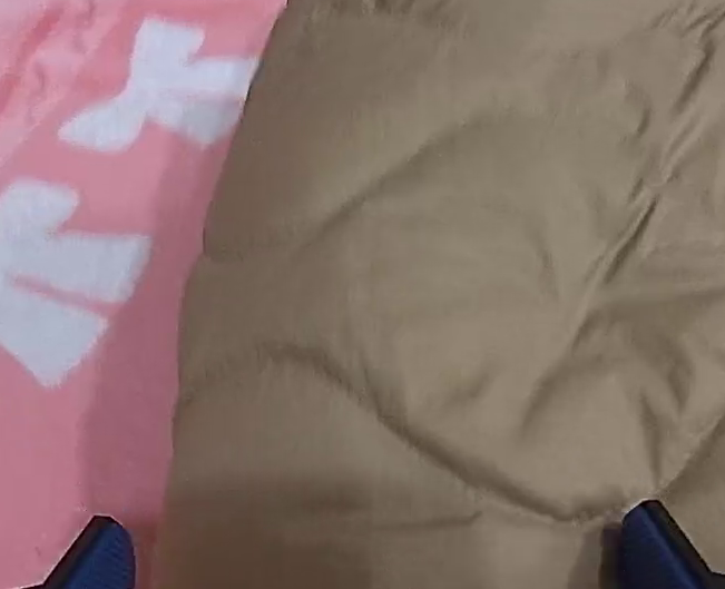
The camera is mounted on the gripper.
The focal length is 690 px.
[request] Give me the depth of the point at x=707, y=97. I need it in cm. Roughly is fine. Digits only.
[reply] 16
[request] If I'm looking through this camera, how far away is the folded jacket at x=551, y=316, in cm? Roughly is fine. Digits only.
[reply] 13
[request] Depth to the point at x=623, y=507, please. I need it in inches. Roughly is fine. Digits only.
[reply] 4
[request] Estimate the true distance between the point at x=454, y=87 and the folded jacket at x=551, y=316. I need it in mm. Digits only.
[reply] 67
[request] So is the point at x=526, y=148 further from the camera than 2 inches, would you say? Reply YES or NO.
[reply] YES
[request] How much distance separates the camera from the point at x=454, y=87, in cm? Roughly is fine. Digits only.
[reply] 16
